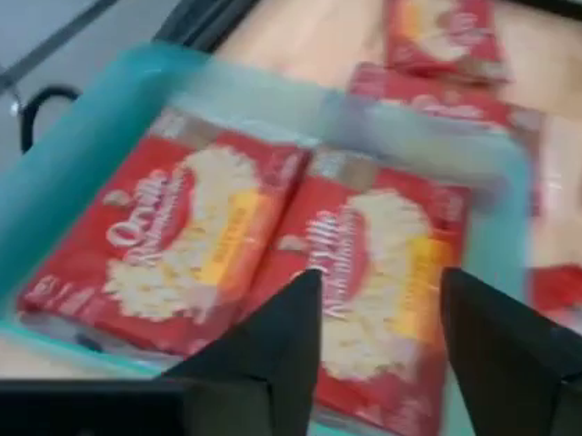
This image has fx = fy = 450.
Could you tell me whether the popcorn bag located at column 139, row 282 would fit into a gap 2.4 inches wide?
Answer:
no
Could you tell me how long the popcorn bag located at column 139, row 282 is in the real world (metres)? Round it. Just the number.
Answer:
0.15
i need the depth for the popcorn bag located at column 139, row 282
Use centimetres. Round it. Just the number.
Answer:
23
